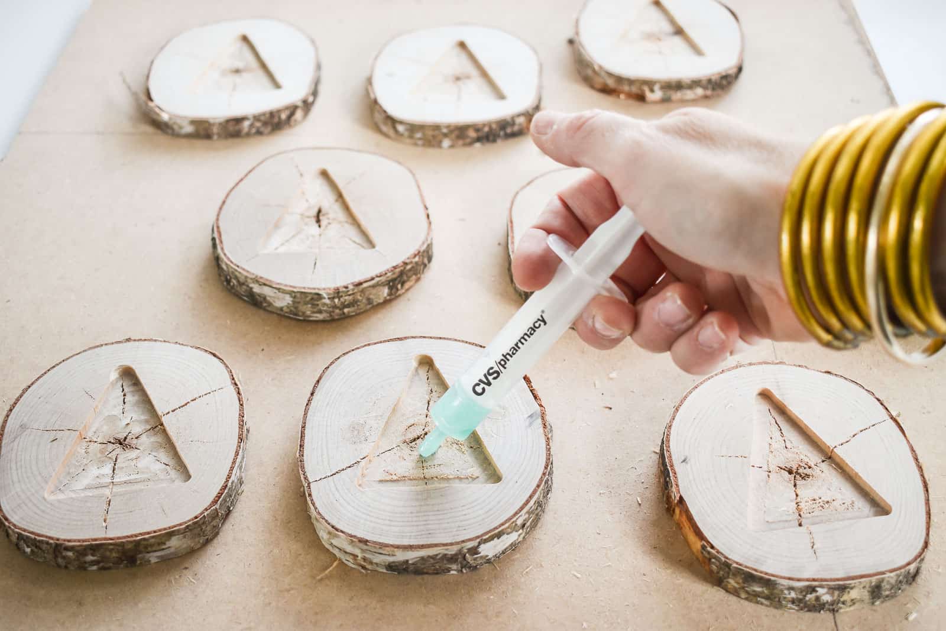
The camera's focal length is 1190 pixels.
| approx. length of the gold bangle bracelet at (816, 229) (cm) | 5.7 |
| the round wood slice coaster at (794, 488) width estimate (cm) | 9.1 |
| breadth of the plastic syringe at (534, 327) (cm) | 1.6 |
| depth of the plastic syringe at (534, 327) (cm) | 39.1 |
